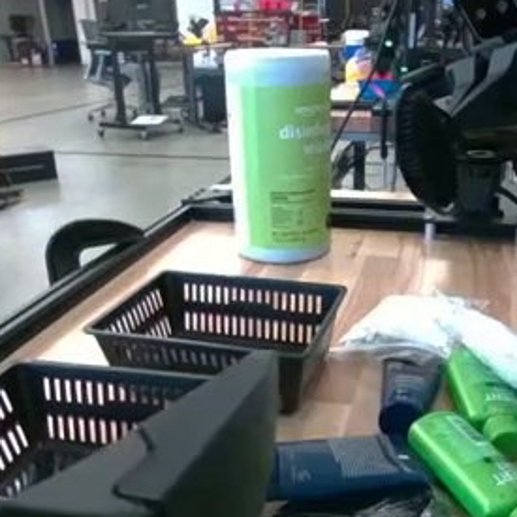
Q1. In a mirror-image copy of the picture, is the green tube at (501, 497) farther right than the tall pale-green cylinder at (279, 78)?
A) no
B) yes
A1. A

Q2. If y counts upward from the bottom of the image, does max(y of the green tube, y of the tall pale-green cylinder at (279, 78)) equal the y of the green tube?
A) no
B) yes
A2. A

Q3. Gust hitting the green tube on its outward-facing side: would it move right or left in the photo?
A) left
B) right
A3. A

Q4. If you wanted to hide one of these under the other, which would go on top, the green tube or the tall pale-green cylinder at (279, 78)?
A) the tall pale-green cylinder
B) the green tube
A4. A

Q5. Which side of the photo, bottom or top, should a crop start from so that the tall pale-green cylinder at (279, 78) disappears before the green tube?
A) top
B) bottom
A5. A

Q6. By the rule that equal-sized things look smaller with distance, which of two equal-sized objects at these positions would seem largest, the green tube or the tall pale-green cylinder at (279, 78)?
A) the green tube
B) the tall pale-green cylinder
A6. A

